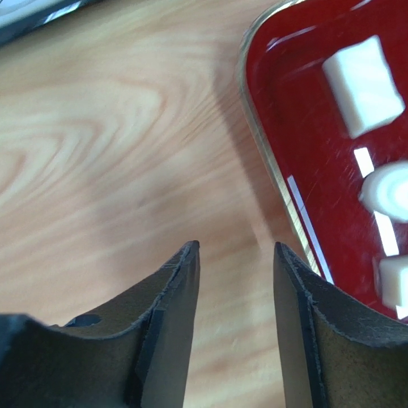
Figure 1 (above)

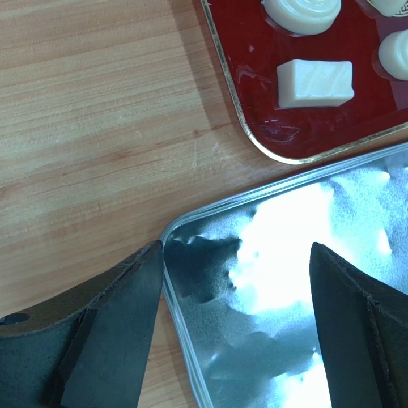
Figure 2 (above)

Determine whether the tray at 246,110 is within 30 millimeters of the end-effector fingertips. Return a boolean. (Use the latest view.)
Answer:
false
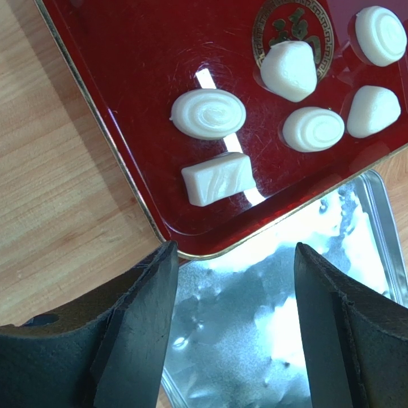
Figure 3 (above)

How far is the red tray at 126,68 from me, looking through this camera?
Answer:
178 millimeters
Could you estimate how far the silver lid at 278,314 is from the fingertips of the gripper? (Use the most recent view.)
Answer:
114 millimeters
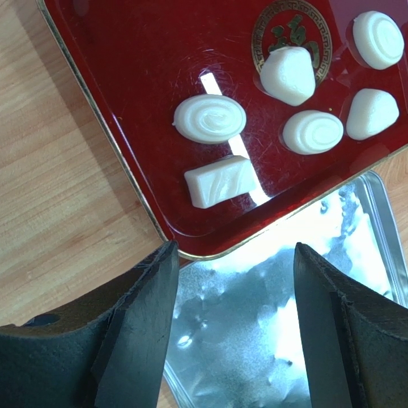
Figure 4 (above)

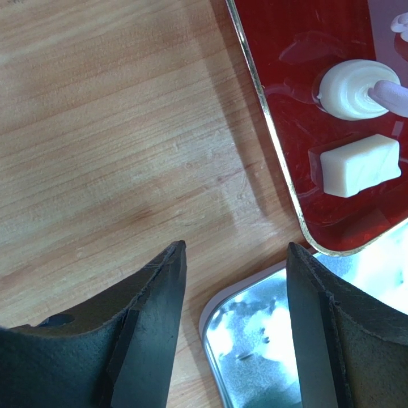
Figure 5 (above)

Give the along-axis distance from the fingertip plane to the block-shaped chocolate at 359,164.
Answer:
41 millimeters
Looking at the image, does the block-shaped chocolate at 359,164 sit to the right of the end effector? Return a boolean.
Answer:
true
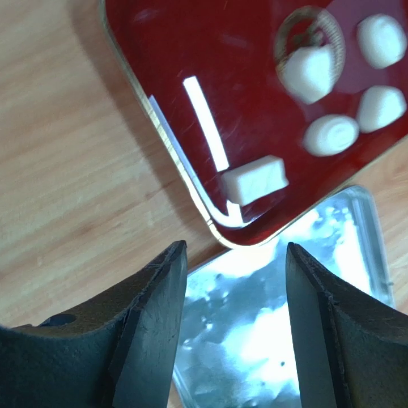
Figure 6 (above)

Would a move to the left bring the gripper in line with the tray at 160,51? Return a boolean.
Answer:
true
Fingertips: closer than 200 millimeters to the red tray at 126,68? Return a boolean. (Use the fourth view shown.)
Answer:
true
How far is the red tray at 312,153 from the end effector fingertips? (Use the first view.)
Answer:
58 millimeters
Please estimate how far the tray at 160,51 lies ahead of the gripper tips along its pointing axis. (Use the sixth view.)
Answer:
109 millimeters
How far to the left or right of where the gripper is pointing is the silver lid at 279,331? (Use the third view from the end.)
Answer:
right by 29 millimeters
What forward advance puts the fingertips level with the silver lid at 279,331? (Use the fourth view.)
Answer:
16 millimeters
